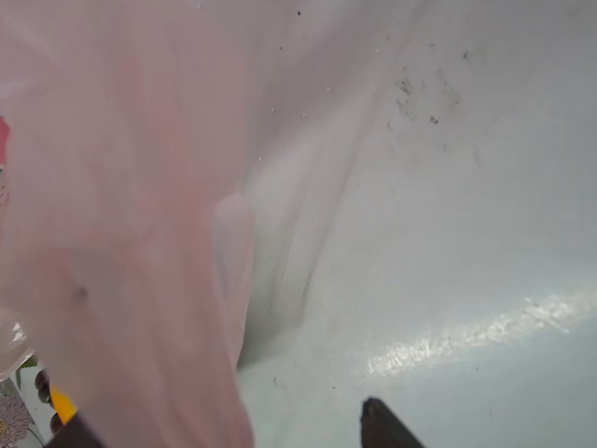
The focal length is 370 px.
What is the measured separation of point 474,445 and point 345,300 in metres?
0.095

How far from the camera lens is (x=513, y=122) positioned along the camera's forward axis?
0.165 m

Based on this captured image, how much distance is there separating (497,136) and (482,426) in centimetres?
14.0

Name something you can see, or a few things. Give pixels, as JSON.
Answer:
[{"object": "plastic bag", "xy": [3, 124]}]

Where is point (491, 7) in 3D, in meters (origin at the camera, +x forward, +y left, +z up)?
(0.156, -0.072, 0.078)

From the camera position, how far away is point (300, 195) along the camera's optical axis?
21.8cm

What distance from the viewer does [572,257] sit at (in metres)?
0.173

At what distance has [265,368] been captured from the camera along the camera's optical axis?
0.279 m

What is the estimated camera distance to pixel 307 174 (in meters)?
0.212

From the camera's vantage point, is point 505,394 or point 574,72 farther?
point 505,394

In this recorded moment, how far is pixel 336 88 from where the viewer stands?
190mm

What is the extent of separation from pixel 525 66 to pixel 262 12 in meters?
0.121

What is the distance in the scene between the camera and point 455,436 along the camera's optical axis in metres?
0.225

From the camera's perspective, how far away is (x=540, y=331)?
0.188 metres

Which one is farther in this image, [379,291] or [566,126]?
[379,291]

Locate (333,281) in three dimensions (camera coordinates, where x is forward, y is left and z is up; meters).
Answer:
(0.227, -0.018, -0.031)

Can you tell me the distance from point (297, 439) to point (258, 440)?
0.137 feet

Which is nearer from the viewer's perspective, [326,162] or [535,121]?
[535,121]
